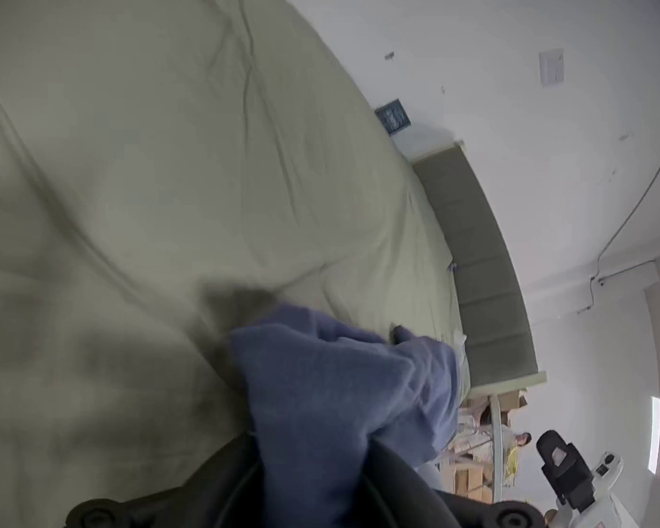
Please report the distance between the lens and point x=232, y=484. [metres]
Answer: Point x=232, y=484 sits about 0.053 metres away.
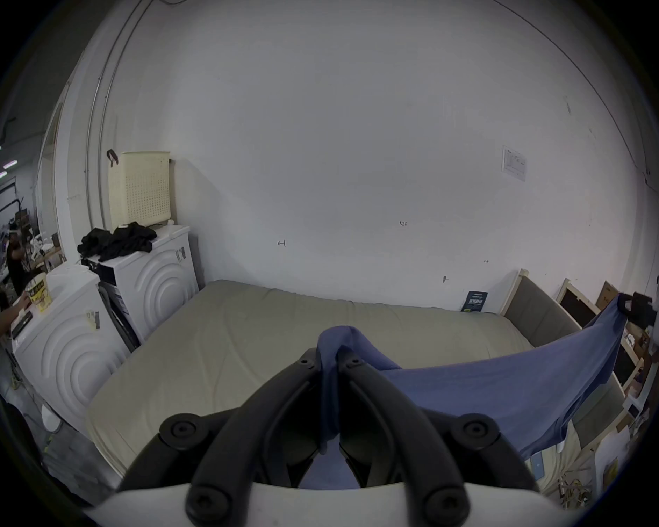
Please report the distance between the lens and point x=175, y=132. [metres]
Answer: Point x=175, y=132 sits about 0.868 metres away.
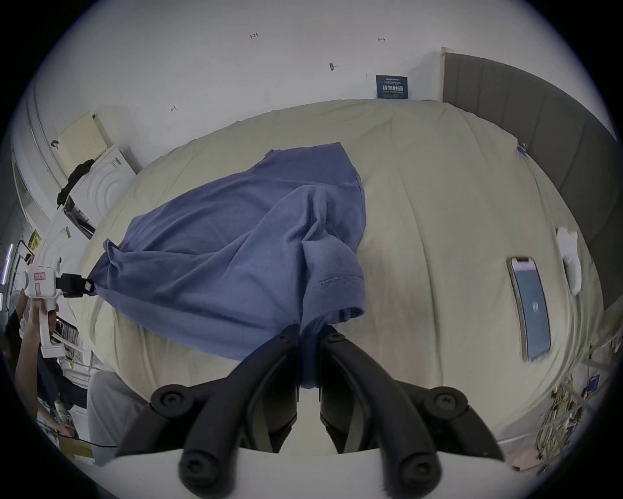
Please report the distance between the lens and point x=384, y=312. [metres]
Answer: Point x=384, y=312 sits about 0.168 metres away.
